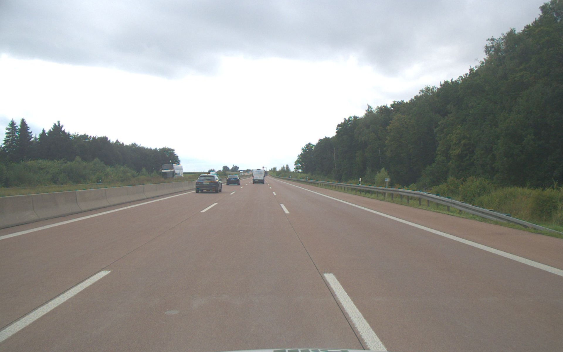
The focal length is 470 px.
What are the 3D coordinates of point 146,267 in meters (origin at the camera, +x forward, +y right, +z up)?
(7.76, -2.29, -1.48)

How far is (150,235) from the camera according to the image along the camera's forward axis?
38.6ft

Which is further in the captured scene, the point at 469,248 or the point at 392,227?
the point at 392,227

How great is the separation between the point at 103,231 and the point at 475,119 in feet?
222

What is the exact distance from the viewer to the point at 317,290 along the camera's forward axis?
6363 mm

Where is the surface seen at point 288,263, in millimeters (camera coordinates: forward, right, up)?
(8335, 41, -1510)

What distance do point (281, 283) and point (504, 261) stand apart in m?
4.54

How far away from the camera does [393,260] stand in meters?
8.72

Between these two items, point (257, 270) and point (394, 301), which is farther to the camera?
point (257, 270)

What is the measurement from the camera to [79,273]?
289 inches

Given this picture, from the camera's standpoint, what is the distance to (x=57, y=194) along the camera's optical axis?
16.7 meters

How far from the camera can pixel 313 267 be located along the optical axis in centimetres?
792

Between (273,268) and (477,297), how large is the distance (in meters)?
3.23

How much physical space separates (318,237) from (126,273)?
18.6 feet

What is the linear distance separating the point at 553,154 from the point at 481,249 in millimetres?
46331

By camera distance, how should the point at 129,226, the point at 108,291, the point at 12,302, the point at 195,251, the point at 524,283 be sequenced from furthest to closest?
the point at 129,226, the point at 195,251, the point at 524,283, the point at 108,291, the point at 12,302

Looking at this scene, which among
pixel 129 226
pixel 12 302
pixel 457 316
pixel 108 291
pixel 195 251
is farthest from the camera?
pixel 129 226

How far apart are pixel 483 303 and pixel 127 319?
4175 millimetres

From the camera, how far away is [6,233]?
39.4 feet

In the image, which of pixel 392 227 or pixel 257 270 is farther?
pixel 392 227

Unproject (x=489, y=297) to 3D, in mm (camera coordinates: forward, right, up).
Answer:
(6114, 2632, -1531)

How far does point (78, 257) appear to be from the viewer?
866 centimetres

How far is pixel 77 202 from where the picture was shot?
18420 mm
